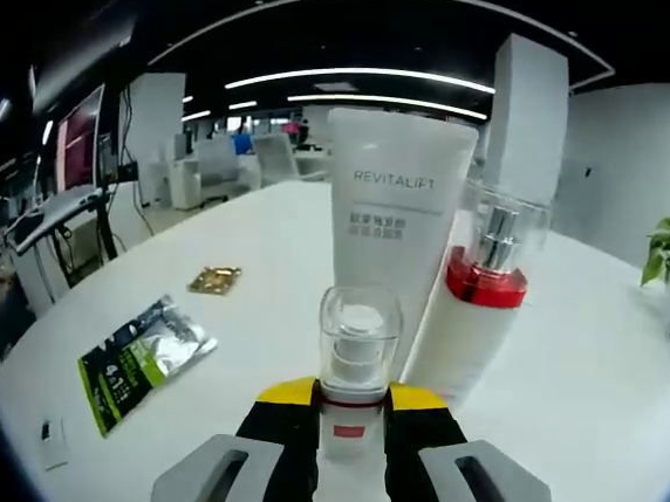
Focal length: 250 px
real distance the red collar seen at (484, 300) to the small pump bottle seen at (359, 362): 5.8 centimeters
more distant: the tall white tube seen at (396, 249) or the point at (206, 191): the point at (206, 191)
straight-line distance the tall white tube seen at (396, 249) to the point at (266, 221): 45.7 centimeters
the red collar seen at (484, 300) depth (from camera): 8.8 centimeters
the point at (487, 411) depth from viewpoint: 14.3 centimeters
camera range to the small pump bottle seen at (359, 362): 8.5 centimeters
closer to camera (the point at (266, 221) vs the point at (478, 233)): the point at (478, 233)
